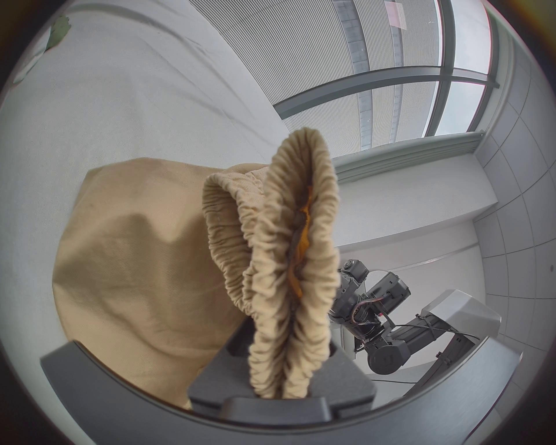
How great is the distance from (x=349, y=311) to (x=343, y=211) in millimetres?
1700

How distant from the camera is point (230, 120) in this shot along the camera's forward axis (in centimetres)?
36.6

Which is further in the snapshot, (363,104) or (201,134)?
(363,104)

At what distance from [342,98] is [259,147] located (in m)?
0.951

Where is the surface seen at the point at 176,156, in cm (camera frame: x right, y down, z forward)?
(-16.8, -11.0, 20.6)

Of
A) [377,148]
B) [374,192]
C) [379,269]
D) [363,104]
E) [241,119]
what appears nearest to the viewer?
[241,119]

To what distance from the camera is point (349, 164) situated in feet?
4.780

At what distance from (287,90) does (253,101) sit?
23.37 inches

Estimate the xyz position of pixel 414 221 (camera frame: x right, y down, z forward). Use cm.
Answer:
(157.9, -0.8, 135.2)

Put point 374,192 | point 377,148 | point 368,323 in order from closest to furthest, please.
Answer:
point 368,323, point 377,148, point 374,192

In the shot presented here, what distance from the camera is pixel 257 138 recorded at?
0.512 meters

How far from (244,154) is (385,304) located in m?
0.478

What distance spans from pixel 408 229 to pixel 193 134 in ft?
6.645

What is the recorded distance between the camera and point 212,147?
0.290 meters

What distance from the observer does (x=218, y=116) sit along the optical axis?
0.321 m

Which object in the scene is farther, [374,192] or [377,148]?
[374,192]

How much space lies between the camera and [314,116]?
41.30 inches

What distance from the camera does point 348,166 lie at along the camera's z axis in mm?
1491

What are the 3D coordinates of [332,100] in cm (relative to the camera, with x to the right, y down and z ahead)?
(41.9, -93.3, 90.4)

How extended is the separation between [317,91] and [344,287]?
1302 millimetres

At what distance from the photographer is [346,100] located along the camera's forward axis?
0.894 metres

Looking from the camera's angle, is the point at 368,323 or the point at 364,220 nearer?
the point at 368,323

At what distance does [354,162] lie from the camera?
4.726 feet
